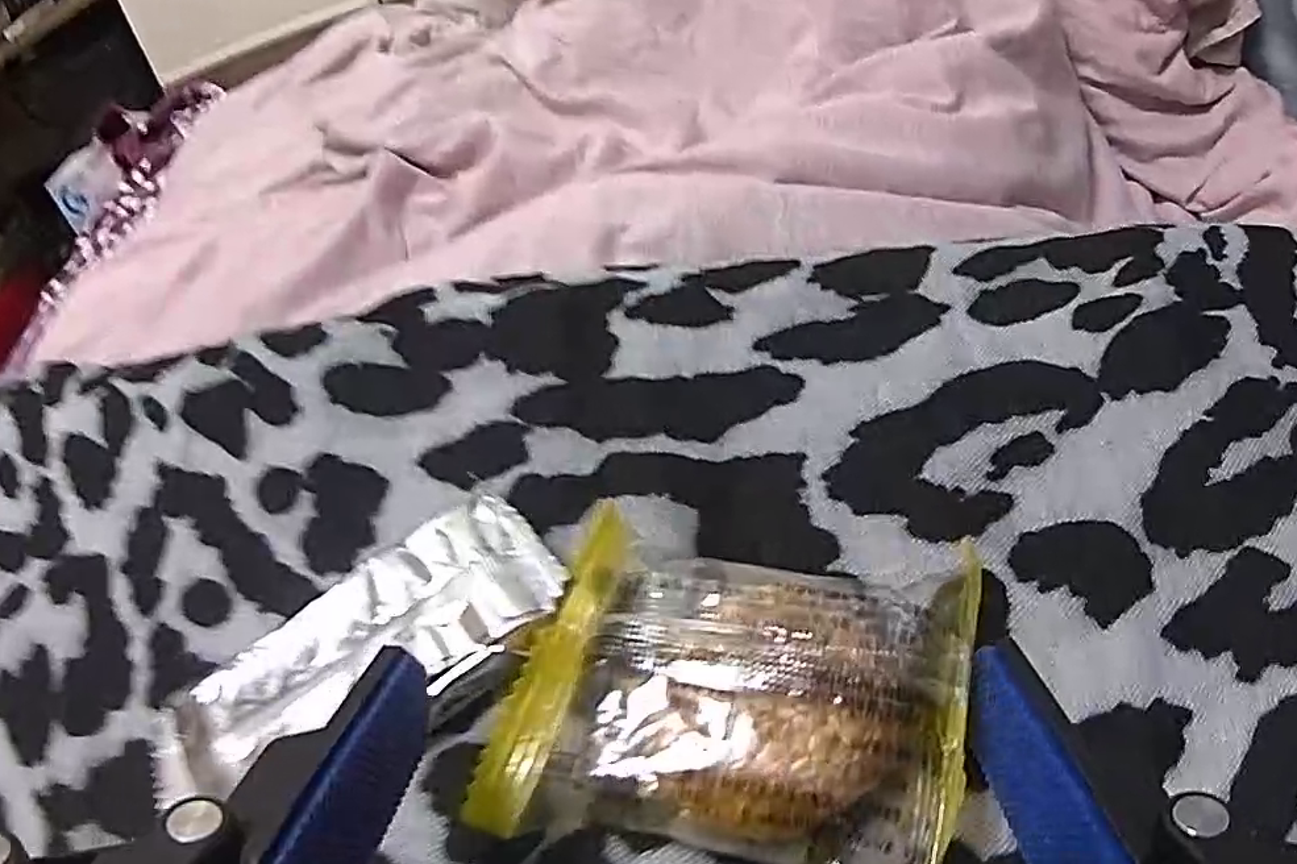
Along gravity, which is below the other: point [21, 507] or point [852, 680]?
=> Point [21, 507].
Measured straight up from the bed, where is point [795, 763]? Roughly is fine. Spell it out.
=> Twenty-two millimetres.
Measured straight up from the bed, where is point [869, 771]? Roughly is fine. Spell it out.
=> Nineteen millimetres.
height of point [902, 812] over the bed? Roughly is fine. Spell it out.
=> Sixteen millimetres.
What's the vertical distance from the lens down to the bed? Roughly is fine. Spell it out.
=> One hundred twenty-seven millimetres.
